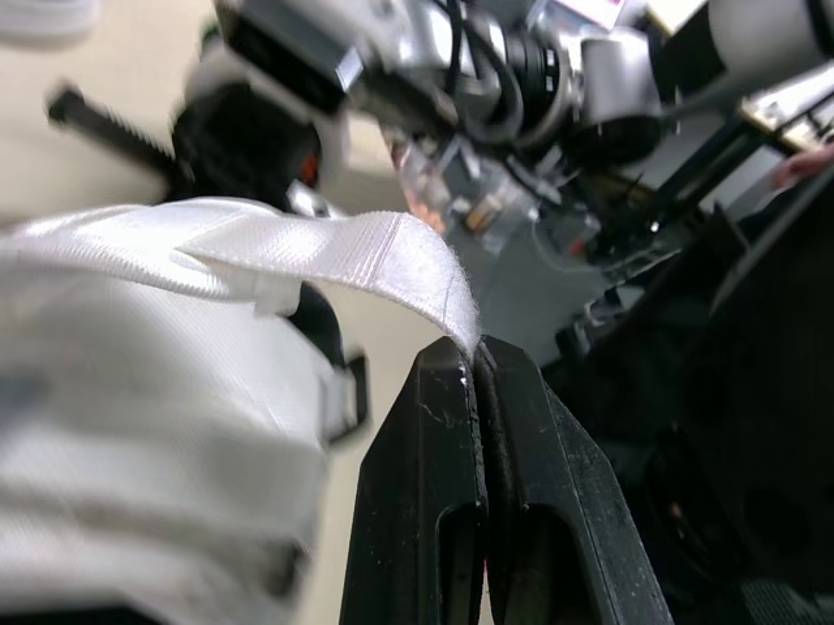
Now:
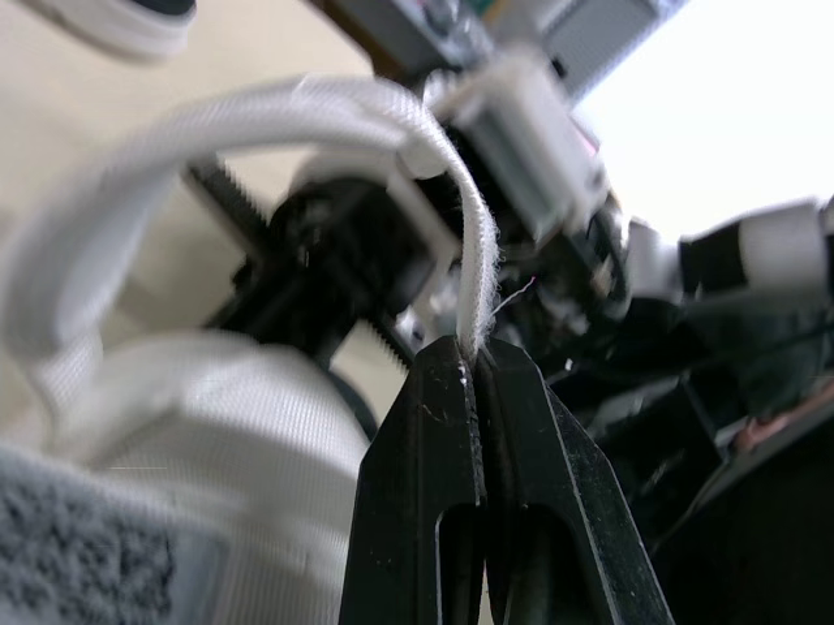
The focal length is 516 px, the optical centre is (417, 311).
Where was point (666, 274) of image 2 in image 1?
[639, 85]
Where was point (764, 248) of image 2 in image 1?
[736, 24]
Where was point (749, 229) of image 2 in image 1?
[718, 9]
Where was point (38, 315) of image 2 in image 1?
out of view
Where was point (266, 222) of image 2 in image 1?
[165, 149]
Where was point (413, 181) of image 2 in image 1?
[259, 69]
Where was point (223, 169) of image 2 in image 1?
[106, 115]
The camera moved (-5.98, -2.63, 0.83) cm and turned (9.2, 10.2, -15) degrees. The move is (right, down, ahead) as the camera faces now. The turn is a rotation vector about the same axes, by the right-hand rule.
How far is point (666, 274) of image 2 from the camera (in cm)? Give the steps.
In image 1: (639, 85)
Lens distortion: small
With the camera's turn undone = (639, 85) rotated by (-9.2, -10.2, 15) degrees = (565, 234)
Parallax in x = 565 - 666 = -101 px
Pixels from centre = 565 - 417 = 148 px
Depth = (focal length · move right - pixels from centre · move ahead) / parallax = (516 · (-5.98) - 148 · 0.83) / (-101) = (-3085.68 - 122.84) / (-101) = -3208.52 / (-101) = 31.8 cm
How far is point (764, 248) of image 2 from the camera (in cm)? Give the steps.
In image 1: (736, 24)
Lens distortion: small
With the camera's turn undone = (736, 24) rotated by (-9.2, -10.2, 15) degrees = (650, 210)
Parallax in x = 650 - 764 = -114 px
Pixels from centre = 650 - 417 = 233 px
Depth = (focal length · move right - pixels from centre · move ahead) / parallax = (516 · (-5.98) - 233 · 0.83) / (-114) = (-3085.68 - 193.39) / (-114) = -3279.07 / (-114) = 28.8 cm
